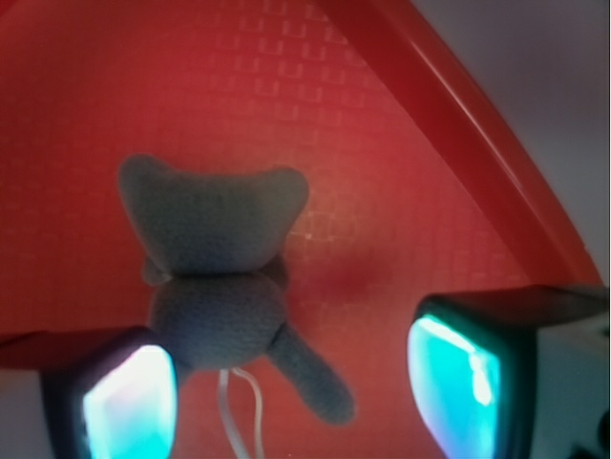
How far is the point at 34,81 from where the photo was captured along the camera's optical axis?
4.60 inches

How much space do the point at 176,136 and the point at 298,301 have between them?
0.263 ft

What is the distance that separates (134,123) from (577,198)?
18.2 centimetres

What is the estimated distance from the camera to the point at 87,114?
0.390ft

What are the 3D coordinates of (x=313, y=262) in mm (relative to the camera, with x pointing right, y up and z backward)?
(9, -11, -124)

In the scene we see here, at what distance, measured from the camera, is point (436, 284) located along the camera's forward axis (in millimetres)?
127

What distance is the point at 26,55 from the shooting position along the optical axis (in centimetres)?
11.6

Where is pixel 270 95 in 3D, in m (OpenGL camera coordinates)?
(-0.008, 0.055, -0.123)

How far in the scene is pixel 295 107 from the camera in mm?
124

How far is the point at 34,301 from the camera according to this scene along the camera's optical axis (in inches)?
4.59

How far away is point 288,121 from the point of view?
0.124 m

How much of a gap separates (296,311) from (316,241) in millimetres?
28

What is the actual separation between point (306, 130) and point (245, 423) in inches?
4.61

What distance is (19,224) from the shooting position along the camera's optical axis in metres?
0.117

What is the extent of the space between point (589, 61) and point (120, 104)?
0.656ft

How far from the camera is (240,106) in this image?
123 mm

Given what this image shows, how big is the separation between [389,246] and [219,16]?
115 millimetres

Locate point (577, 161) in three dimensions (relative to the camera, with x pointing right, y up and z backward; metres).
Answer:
(0.119, 0.030, -0.120)
